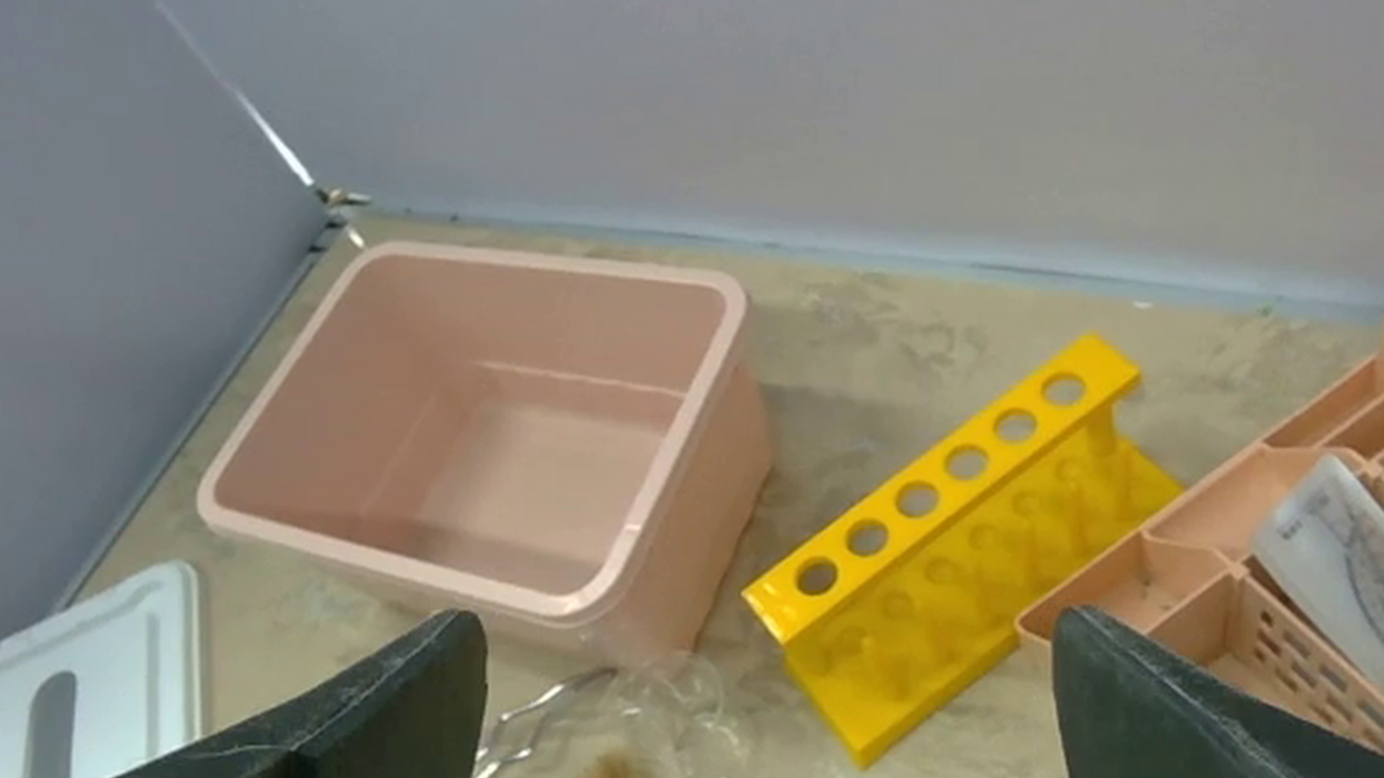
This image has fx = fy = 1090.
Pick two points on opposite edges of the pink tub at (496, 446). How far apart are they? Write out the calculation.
Physical span ≈ 29.5 cm
Edges: (288, 355), (754, 497)
Span in pixels = sqrt((754 - 288)^2 + (497 - 355)^2) = 487 px
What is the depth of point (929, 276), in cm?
74.4
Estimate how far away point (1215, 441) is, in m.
0.618
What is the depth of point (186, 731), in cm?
70.5
